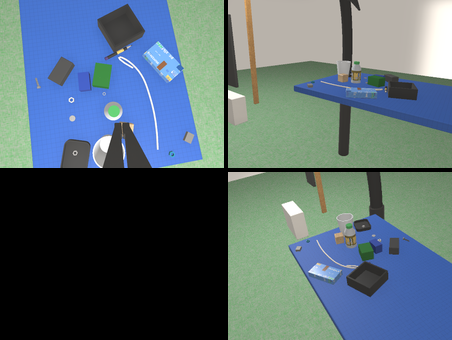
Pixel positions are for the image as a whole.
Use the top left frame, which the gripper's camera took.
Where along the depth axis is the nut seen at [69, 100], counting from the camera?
512 millimeters
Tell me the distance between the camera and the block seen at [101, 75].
491 millimeters
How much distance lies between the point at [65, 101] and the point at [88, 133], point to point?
129 millimeters
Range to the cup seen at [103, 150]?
497 millimeters
